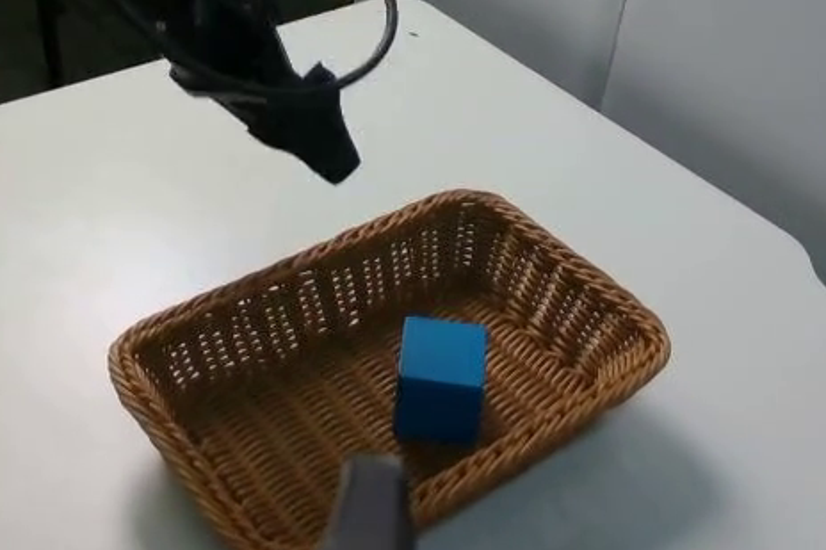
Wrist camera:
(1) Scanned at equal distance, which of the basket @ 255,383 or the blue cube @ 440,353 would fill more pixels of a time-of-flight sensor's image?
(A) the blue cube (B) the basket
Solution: (B)
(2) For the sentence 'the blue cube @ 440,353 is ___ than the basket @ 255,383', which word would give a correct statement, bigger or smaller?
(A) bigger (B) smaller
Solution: (B)
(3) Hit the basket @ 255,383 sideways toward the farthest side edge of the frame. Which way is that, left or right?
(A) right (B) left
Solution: (A)
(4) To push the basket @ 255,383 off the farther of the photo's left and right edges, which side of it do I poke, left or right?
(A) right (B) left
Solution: (B)
